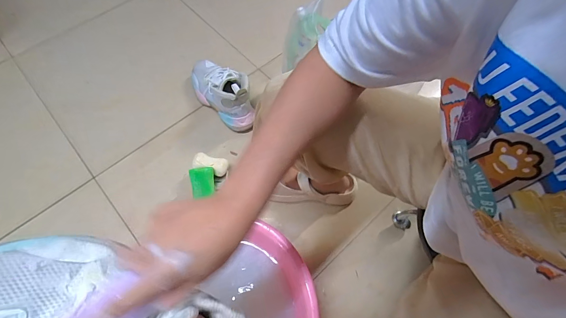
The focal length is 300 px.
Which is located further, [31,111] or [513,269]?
[31,111]

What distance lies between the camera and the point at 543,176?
0.727 feet

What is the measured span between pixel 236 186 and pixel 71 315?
183mm

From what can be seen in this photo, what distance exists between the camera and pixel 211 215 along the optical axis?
0.908 feet

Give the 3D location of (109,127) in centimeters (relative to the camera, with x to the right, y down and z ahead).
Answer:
(-53.4, -9.7, 92.5)

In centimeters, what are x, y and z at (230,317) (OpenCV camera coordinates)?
(-5.0, 15.0, 28.4)

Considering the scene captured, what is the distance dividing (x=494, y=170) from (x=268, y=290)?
1.681 feet

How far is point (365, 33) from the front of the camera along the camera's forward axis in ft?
0.919

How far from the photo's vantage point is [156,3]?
1.163m

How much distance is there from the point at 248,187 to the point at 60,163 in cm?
90.1

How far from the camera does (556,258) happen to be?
0.670 feet

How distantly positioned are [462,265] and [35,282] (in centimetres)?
50.3

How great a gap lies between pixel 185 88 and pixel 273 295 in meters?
0.706

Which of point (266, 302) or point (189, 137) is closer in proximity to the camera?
point (266, 302)

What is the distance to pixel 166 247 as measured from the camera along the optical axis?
0.258 m

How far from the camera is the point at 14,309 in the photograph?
25.1 cm

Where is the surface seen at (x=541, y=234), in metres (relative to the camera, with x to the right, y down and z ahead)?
(0.183, 0.053, 0.212)

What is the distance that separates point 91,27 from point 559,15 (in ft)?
4.342

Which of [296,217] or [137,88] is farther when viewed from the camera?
[137,88]

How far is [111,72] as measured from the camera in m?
1.046

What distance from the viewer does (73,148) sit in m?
0.909

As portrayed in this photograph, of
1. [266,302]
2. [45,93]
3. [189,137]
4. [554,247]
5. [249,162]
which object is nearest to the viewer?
[554,247]

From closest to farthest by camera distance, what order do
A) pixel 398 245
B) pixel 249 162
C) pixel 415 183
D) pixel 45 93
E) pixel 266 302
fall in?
pixel 249 162 < pixel 415 183 < pixel 266 302 < pixel 398 245 < pixel 45 93
